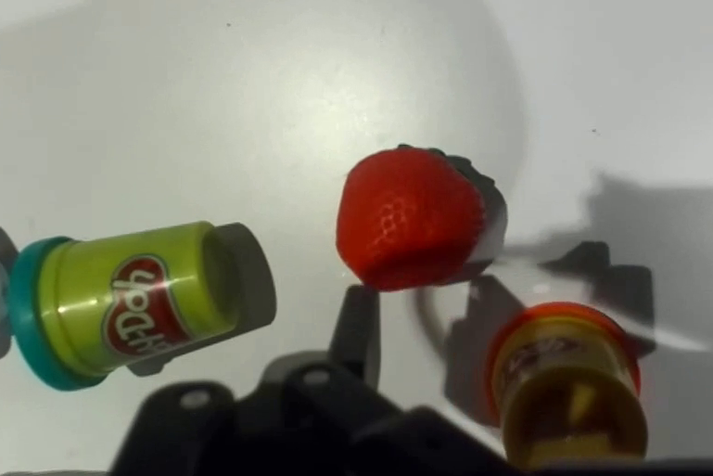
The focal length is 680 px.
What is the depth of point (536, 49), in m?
0.23
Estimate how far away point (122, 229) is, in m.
0.25
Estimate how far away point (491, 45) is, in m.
0.23
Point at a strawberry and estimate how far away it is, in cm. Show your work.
Location: (405, 215)
Opposite edges: (337, 218), (484, 218)
Span in the image = 484 - 337 = 147 px
Physical span ≈ 4.4 cm
Distance from the camera = focal length × physical span / span in the image = 680 × 4.4 / 147 = 20.4 cm
